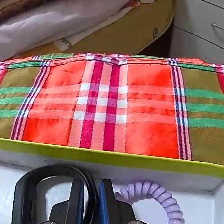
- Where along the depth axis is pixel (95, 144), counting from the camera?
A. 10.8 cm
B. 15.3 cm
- B. 15.3 cm
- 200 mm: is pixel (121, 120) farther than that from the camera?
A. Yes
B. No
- B. No
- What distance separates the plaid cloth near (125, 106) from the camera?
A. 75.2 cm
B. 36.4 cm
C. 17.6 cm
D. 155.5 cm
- C. 17.6 cm
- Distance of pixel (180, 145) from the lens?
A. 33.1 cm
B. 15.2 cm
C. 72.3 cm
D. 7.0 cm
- B. 15.2 cm
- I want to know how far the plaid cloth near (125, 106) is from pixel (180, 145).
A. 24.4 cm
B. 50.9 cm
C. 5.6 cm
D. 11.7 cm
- C. 5.6 cm
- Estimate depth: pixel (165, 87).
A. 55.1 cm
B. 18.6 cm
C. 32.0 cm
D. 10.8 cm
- B. 18.6 cm
